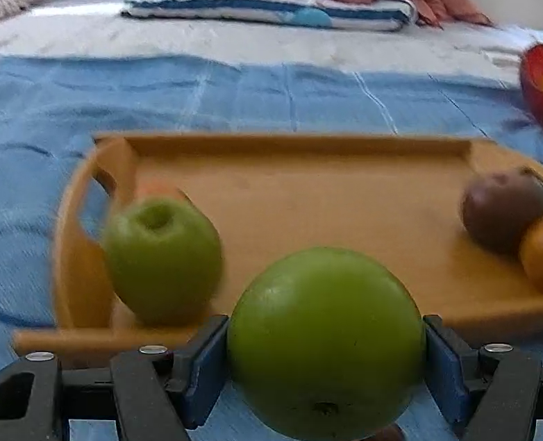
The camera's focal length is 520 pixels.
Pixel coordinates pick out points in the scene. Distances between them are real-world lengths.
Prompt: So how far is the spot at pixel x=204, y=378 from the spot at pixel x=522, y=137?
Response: around 54.4 centimetres

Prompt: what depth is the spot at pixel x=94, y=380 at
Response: around 9.8 centimetres

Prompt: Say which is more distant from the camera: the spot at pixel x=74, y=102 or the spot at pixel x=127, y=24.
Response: the spot at pixel x=127, y=24

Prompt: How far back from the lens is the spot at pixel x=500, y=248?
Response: around 32.2 centimetres

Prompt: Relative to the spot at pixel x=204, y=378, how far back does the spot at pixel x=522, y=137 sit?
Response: around 43.3 centimetres

